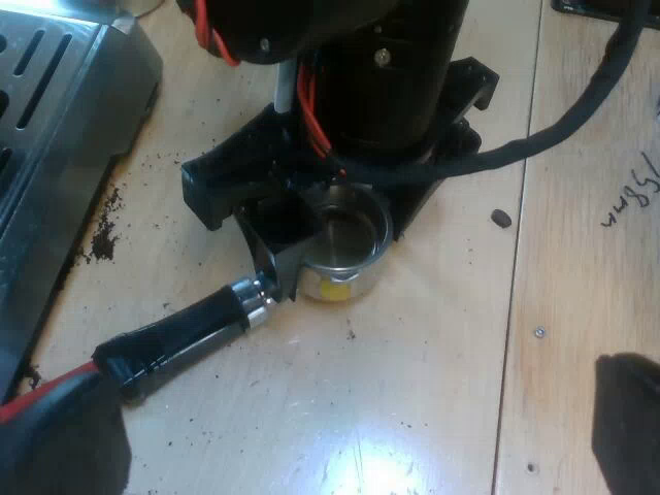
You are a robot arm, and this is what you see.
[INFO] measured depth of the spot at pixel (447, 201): 0.38 meters.
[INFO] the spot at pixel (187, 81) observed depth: 0.41 meters.
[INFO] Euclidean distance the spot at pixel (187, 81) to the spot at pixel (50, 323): 0.18 meters.
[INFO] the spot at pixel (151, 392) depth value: 0.32 meters.
